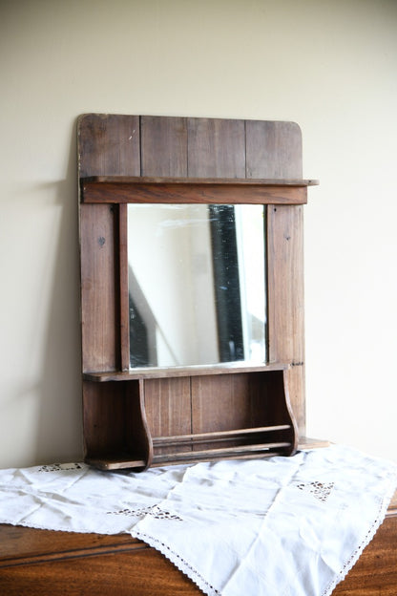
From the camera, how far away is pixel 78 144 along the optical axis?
1781mm

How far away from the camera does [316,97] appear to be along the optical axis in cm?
199

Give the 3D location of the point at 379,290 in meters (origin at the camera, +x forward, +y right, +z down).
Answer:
(2.06, 0.53, -0.02)

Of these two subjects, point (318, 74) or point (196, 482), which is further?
point (318, 74)

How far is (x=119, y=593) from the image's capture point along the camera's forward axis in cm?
128

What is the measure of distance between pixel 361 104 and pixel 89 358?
1071 mm

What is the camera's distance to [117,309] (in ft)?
5.90

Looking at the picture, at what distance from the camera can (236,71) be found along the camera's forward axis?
1.93 m

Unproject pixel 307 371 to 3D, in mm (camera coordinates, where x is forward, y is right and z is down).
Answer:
(1993, 312, 209)

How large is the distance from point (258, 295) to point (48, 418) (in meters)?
0.65

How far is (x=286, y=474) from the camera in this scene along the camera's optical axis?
65.5 inches

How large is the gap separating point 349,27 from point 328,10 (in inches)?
3.0

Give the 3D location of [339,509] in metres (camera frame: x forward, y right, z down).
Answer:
(1.44, 0.29, 0.44)

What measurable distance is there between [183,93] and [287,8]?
1.33ft

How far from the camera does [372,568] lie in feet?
4.60

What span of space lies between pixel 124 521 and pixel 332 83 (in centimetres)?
134

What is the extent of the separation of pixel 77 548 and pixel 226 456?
0.62 meters

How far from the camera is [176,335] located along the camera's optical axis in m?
1.83

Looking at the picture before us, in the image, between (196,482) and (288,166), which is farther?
(288,166)

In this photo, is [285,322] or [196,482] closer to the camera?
[196,482]

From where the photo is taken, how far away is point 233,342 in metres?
1.88
